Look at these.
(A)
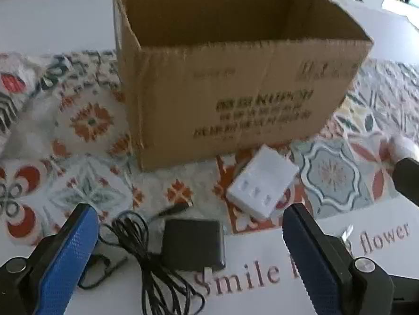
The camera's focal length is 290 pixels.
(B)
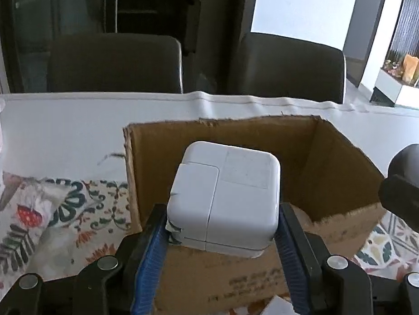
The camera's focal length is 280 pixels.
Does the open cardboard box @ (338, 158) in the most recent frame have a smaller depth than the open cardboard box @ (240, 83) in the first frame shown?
No.
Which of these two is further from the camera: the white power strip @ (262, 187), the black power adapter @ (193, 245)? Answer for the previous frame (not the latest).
The white power strip.
